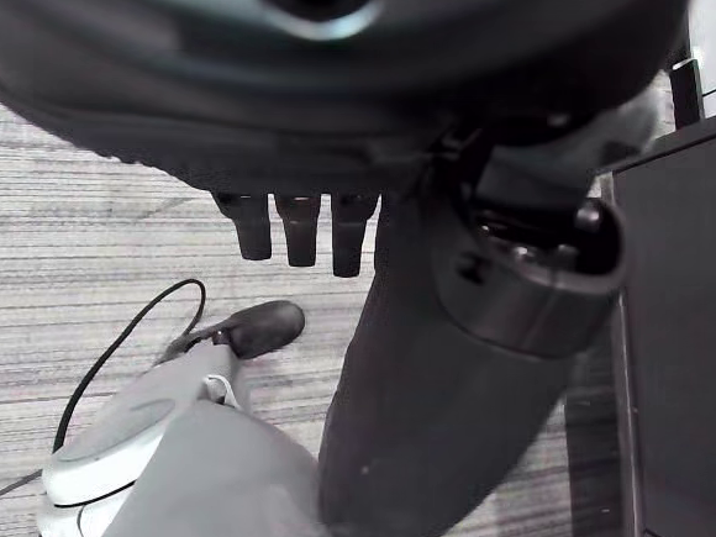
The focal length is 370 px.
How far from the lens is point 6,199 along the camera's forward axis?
1.633 ft

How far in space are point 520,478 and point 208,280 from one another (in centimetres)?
65.3

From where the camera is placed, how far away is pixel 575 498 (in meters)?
0.71

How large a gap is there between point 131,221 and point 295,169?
56.7cm

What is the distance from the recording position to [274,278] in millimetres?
581

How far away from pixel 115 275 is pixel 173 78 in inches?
22.79

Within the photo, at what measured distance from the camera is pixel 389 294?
0.07 meters

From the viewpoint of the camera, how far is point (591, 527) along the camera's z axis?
0.71 metres

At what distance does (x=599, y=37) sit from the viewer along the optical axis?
1.68 inches

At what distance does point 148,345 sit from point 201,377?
323 millimetres

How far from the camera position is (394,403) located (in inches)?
3.07

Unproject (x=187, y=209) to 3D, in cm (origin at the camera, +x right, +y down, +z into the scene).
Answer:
(-25.7, -8.9, 55.1)

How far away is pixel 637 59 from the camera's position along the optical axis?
45 mm

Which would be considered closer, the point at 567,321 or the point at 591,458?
the point at 567,321

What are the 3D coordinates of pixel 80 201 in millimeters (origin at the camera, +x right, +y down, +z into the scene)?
(-392, -94, 517)

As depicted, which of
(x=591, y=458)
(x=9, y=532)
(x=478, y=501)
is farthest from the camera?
(x=591, y=458)

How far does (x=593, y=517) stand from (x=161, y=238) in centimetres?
93.2

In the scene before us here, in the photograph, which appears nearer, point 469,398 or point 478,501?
point 469,398

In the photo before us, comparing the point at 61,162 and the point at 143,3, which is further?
the point at 61,162

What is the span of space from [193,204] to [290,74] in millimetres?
566

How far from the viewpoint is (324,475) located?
111 millimetres

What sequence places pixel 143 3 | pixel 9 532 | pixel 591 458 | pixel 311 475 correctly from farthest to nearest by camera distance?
pixel 591 458, pixel 9 532, pixel 311 475, pixel 143 3

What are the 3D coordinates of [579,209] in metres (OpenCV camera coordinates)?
(0.037, -0.010, 0.062)
